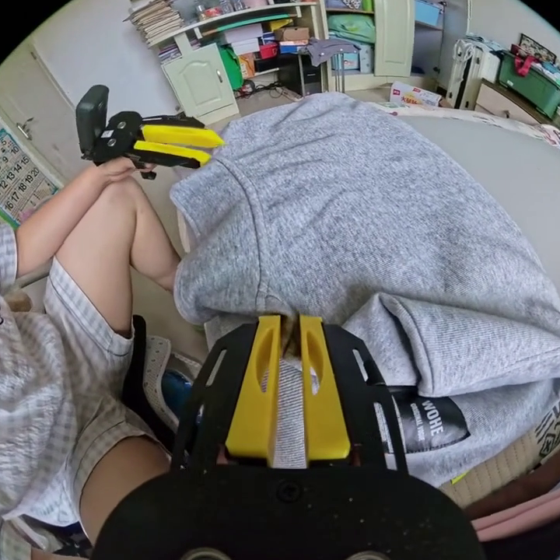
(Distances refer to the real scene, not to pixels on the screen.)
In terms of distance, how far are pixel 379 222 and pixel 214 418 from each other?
241 mm

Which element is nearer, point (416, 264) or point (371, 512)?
point (371, 512)

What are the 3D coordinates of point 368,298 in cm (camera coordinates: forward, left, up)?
(18.7, -8.0, -1.5)

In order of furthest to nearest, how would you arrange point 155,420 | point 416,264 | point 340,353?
1. point 155,420
2. point 416,264
3. point 340,353

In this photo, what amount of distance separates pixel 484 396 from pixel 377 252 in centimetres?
17.8

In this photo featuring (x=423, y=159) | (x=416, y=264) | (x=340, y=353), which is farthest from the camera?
(x=423, y=159)

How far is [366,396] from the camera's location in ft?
0.217

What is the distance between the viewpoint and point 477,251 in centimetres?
19.2

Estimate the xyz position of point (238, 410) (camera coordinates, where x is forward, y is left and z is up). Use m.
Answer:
(0.064, 0.015, -0.043)

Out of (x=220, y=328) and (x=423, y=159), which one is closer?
(x=220, y=328)

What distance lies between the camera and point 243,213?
259mm

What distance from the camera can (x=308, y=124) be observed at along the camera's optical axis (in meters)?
0.346

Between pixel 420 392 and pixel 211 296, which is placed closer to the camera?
pixel 420 392

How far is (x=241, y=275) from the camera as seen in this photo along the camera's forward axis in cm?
21.6

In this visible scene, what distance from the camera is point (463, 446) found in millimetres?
109

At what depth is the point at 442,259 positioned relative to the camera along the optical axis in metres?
0.196

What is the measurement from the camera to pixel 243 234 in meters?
0.238

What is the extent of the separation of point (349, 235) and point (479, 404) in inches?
8.33

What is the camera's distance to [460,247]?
0.198 m

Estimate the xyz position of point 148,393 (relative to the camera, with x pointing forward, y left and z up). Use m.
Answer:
(0.422, 0.320, -0.255)

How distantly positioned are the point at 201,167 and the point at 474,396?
1.420ft

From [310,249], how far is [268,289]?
5.6 centimetres

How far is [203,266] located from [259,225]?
7.6cm
